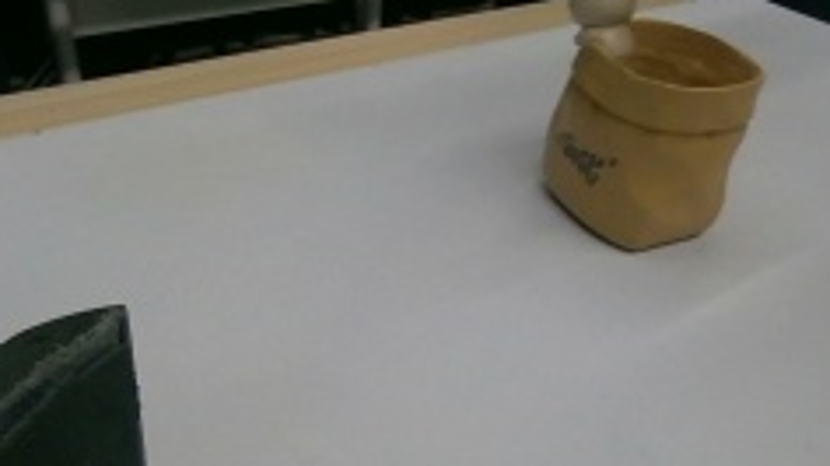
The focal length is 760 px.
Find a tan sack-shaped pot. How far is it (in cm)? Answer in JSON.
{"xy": [649, 127], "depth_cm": 29.6}
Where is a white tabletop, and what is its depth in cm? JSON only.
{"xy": [400, 390], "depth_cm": 25.7}
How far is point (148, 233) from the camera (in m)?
0.313
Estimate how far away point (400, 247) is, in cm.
32.1
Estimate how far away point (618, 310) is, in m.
0.302
